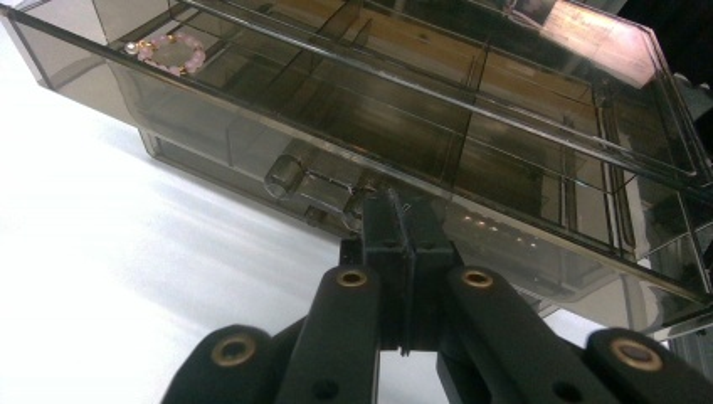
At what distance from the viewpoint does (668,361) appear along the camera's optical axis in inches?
2.16

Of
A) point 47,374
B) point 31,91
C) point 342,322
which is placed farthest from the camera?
point 31,91

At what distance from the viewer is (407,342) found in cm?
8.0

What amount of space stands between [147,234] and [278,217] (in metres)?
0.07

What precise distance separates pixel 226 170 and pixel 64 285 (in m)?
0.09

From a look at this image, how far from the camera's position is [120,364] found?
0.484 ft

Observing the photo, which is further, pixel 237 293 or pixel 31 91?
pixel 31 91

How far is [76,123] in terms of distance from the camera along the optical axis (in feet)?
0.69

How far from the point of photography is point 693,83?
1.88m

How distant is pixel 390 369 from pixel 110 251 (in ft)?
0.47

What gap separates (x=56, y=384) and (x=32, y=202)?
0.302ft

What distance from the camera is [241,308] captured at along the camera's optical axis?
16.9 centimetres

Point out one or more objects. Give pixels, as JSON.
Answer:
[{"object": "smoked clear organiser box", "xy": [471, 142]}, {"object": "small clear handle", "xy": [290, 179]}, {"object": "pink bead bracelet", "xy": [167, 51]}]

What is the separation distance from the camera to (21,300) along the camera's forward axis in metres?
0.15

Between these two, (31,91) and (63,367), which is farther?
(31,91)

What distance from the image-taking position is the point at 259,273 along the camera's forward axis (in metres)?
0.18

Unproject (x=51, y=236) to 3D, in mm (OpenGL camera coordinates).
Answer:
(-144, -17, -172)

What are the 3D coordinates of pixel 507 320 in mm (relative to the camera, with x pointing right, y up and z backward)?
(25, -20, -61)
